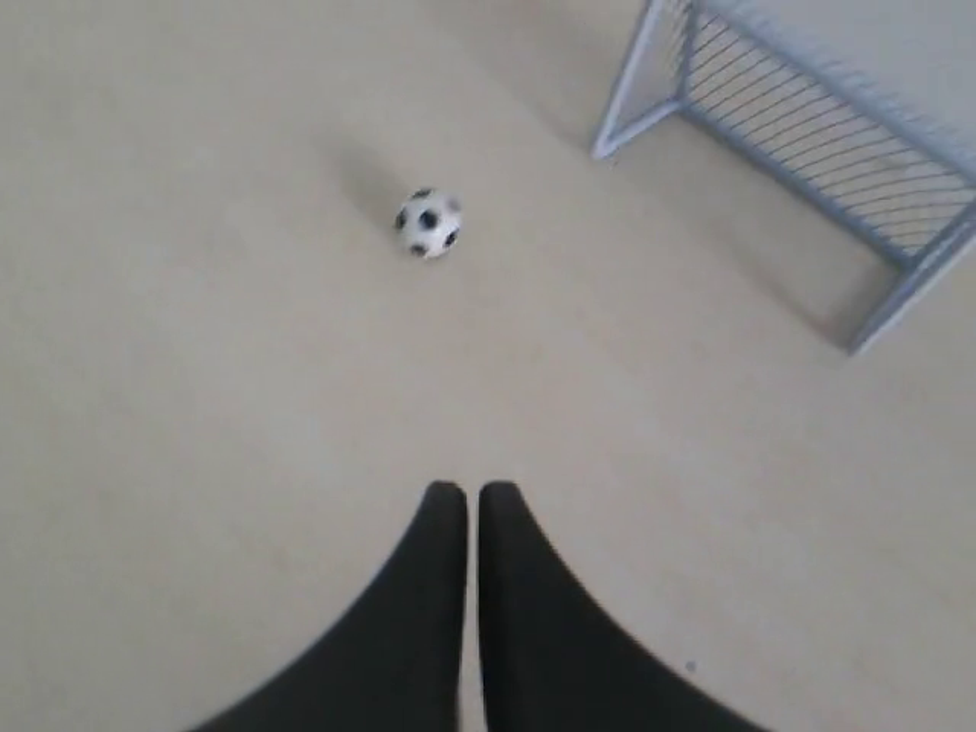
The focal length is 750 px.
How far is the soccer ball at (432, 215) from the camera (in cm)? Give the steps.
Actual size ≈ 3.9 cm
Edge pixels: (413, 254), (444, 193)
Apparent size = √((444 - 413)² + (254 - 193)²) = 68 px
Distance from the camera = focal length × actual size / apparent size = 750 × 3.9 / 68 = 43.0 cm
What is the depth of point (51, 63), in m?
0.487
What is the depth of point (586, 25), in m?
0.590
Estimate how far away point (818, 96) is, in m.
0.523
